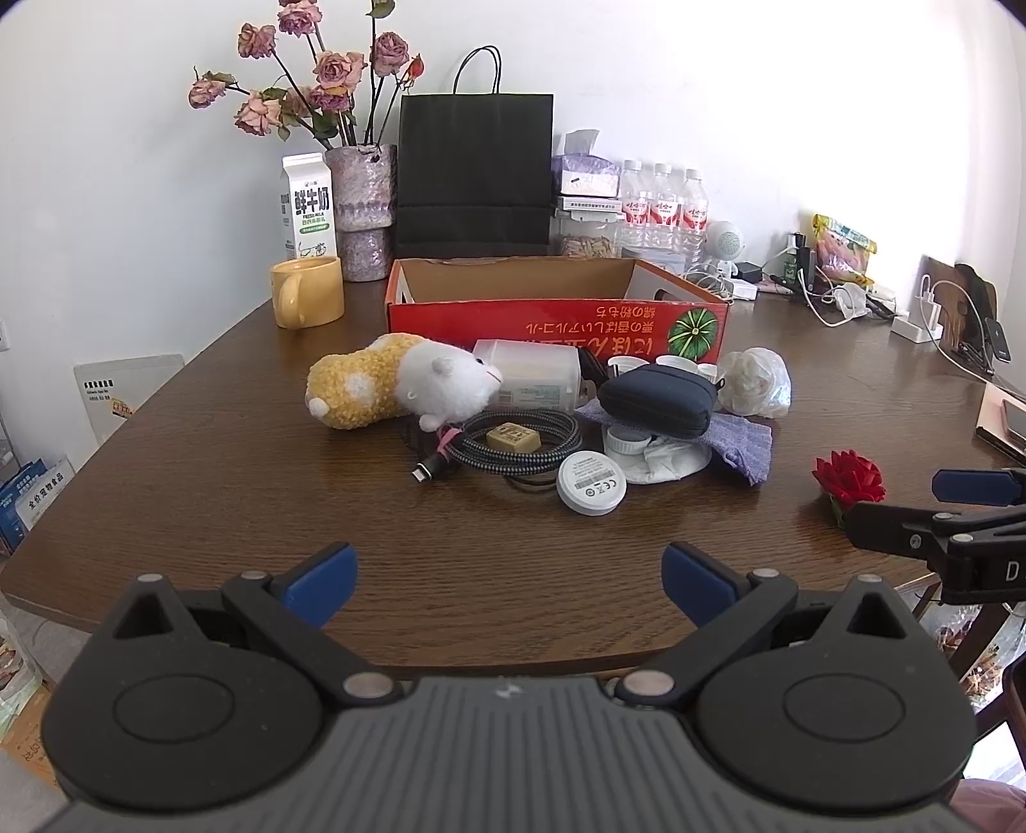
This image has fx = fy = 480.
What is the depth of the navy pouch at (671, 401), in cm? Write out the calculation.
True span: about 6.8 cm
Edges: (606, 382), (711, 414)
Span in the image = sqrt((711 - 606)^2 + (414 - 382)^2) = 110 px
Depth = focal length * true span / span in the image = 480 * 6.8 / 110 = 29.7 cm
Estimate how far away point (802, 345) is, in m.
0.566
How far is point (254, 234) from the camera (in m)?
0.802
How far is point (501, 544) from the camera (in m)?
0.246
